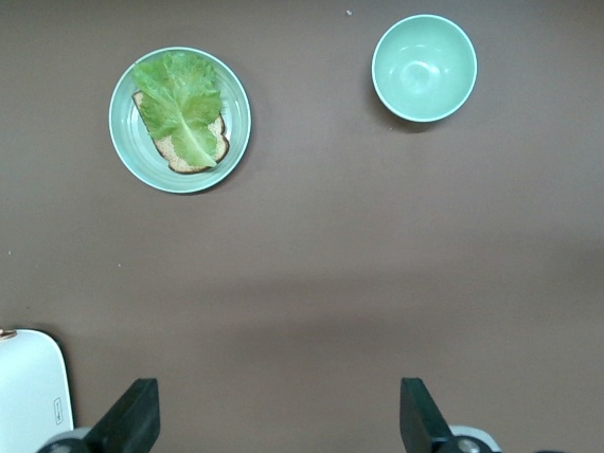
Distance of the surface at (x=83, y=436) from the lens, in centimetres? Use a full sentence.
The z-distance from the camera to the surface at (x=83, y=436) is 11.7 centimetres.
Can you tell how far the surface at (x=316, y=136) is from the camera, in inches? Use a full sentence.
Looking through the camera, the surface at (x=316, y=136) is about 23.2 inches away.
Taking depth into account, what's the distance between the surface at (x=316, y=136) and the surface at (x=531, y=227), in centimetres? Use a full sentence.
The distance separating the surface at (x=316, y=136) and the surface at (x=531, y=227) is roughly 33.8 centimetres.
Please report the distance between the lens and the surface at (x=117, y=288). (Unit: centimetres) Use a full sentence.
In camera coordinates, the surface at (x=117, y=288) has a depth of 61.9 centimetres.
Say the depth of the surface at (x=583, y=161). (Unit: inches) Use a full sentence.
The range from the camera to the surface at (x=583, y=161) is 22.7 inches.
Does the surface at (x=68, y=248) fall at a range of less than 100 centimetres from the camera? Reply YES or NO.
YES
